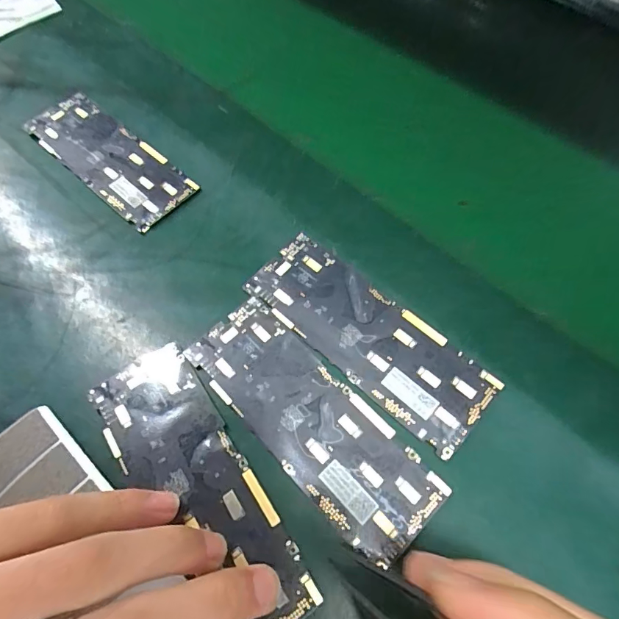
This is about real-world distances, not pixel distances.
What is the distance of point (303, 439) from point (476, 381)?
0.268 ft

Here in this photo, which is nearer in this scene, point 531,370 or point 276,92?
point 531,370

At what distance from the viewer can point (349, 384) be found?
194 mm

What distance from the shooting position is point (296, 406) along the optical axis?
18.9 centimetres

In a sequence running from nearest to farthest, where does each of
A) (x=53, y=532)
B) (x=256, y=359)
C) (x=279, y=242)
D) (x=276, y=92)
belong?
1. (x=53, y=532)
2. (x=256, y=359)
3. (x=279, y=242)
4. (x=276, y=92)

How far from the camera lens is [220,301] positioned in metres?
0.214

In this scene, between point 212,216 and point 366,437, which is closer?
point 366,437

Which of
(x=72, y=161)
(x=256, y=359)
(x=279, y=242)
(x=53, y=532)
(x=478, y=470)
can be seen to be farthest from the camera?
(x=72, y=161)

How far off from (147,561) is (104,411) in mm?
75

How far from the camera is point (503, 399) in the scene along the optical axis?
186mm

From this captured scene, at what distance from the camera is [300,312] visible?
8.27 inches

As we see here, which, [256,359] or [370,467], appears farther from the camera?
[256,359]

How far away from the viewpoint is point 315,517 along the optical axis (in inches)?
6.65

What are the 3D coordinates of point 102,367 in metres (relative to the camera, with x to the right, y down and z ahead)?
(-0.097, 0.027, 0.198)

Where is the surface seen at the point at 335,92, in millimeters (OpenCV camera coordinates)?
(25, -207, 403)

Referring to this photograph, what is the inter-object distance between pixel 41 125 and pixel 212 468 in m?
0.244

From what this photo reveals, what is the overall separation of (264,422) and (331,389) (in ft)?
0.110

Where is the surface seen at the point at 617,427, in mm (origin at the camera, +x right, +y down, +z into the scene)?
(130, 50, 178)

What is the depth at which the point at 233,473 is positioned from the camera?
0.177 m

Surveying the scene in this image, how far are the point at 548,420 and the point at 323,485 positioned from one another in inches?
3.95

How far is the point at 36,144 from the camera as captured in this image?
268 mm

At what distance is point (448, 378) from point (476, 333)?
1.04 inches

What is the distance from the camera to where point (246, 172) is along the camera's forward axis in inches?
9.74
